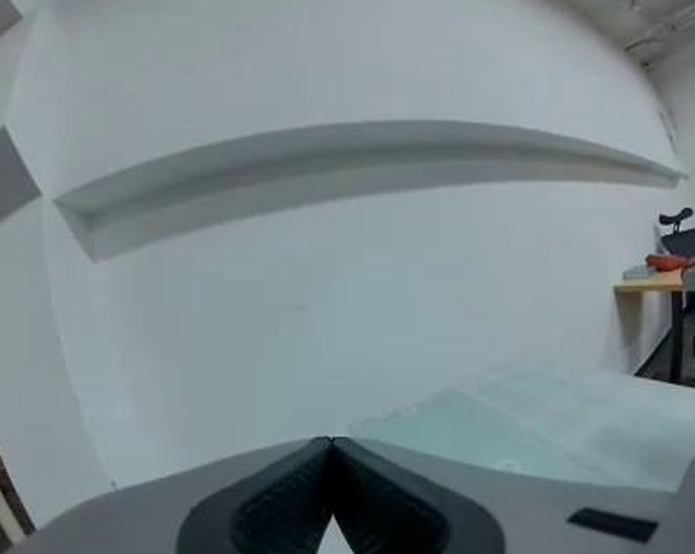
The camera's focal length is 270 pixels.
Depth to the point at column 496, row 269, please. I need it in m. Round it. 0.93 meters or so.
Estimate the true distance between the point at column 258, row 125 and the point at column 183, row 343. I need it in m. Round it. About 0.60 meters apart.
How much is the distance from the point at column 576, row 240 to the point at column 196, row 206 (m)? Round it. About 1.59 meters apart.
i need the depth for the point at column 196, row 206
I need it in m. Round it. Approximately 0.69 meters.
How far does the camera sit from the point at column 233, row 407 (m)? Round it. Estimated at 0.67 meters.
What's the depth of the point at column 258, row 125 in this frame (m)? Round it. Depth: 0.59 meters.
